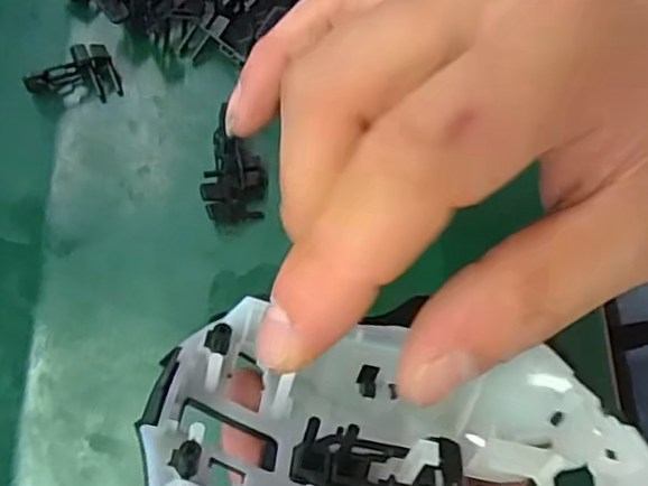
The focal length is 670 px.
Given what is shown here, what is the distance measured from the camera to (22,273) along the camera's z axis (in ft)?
0.987

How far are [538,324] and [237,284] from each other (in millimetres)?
175

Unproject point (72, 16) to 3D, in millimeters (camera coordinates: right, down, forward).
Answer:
(-132, -119, 353)

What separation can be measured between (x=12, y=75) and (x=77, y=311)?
0.422 ft

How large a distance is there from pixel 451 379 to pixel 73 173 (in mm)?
235

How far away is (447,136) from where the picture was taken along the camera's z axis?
12.2 cm

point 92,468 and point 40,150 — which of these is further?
point 40,150

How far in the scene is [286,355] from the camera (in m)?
0.135

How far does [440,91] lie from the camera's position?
4.97 inches

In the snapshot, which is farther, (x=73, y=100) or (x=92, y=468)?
(x=73, y=100)

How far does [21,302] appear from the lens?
0.296 metres

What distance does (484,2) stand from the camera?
143mm

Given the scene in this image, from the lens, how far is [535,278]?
149 mm

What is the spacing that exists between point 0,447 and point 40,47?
0.195m

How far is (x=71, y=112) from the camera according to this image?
13.10 inches

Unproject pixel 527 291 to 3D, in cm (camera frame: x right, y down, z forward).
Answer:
(4.5, 1.1, 14.9)

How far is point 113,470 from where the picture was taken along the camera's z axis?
0.905 feet

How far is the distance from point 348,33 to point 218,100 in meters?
0.201

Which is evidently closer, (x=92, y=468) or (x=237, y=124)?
(x=237, y=124)

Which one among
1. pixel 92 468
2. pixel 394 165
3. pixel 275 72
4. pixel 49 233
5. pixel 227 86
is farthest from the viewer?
pixel 227 86

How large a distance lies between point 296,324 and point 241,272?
17.5 cm

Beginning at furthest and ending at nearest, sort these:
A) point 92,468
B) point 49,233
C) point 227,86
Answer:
1. point 227,86
2. point 49,233
3. point 92,468

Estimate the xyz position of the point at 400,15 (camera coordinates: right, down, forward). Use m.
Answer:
(0.016, -0.049, 0.144)
